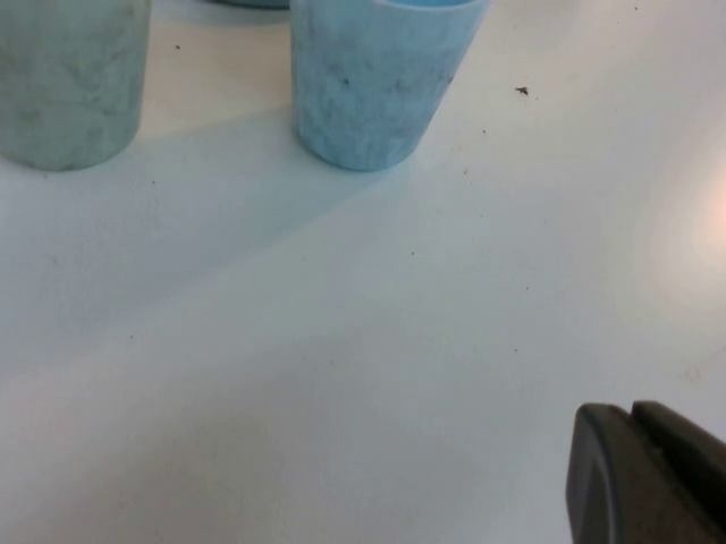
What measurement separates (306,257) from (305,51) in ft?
0.253

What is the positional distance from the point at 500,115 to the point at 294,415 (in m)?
0.202

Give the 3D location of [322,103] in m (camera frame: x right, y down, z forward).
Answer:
(-0.014, -0.070, 0.270)

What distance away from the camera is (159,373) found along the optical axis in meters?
0.220

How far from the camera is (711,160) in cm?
35.6

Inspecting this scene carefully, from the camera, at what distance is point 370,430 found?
8.71 inches

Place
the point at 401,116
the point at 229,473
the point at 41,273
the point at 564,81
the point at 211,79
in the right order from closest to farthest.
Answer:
the point at 229,473 < the point at 41,273 < the point at 401,116 < the point at 211,79 < the point at 564,81

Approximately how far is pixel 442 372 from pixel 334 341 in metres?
0.040

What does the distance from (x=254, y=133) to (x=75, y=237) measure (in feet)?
0.303

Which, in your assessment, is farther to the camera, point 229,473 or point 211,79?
point 211,79

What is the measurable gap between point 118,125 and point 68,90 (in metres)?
0.031

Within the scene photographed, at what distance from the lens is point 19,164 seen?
26.9 cm

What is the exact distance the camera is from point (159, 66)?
0.320m

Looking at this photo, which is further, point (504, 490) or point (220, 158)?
point (220, 158)

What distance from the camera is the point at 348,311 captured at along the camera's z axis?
249 mm

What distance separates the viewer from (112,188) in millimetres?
267

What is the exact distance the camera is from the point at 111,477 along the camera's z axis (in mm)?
197

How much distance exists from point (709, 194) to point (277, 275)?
0.727 feet

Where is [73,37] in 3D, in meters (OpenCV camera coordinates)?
(-0.089, -0.076, 0.216)

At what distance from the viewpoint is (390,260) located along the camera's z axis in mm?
269

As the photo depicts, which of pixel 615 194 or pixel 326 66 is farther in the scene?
pixel 615 194

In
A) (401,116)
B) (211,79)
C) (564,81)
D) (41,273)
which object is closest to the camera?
(41,273)

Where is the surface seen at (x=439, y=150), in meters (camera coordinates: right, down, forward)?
(0.038, -0.061, 0.320)
